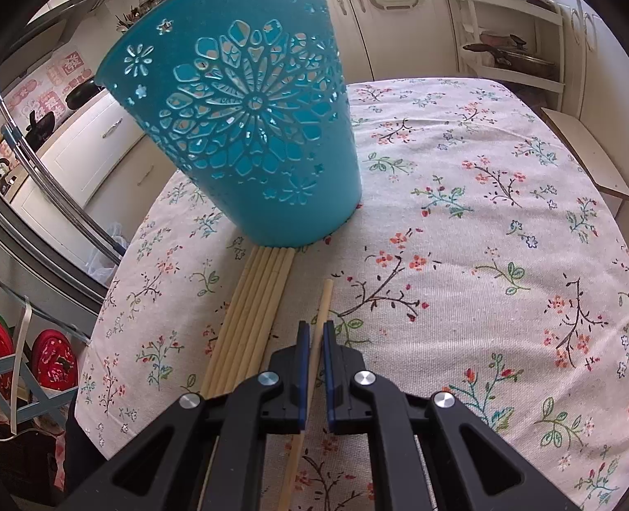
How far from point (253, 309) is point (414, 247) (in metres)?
0.10

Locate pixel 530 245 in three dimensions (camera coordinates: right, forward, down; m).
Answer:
(0.130, 0.111, -0.008)

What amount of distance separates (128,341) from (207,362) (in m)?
0.10

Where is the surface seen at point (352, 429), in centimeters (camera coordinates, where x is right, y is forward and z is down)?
(1.1, 6.3, 5.3)

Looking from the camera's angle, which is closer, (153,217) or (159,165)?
(153,217)

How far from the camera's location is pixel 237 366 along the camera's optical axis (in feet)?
0.42

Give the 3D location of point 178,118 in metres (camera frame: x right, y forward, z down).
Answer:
(-0.058, 0.084, -0.059)

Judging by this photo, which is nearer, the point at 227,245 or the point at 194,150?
the point at 194,150

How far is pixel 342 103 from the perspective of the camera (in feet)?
0.38

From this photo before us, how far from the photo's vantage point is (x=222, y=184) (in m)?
0.12

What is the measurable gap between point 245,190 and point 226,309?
0.08 meters

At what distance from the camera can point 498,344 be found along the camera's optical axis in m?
0.09

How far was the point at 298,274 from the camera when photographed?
0.513 feet

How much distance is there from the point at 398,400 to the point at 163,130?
142 millimetres

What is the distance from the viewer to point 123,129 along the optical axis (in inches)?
33.25

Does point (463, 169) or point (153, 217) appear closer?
point (463, 169)

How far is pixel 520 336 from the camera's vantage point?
88mm

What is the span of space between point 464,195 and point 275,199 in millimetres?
125

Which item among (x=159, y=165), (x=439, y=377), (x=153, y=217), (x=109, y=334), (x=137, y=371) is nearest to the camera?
(x=439, y=377)

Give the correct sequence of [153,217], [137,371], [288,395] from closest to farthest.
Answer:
[288,395], [137,371], [153,217]

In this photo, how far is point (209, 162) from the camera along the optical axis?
0.11m

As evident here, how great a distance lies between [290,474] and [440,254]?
141 millimetres

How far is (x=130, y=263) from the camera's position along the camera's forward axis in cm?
23.6
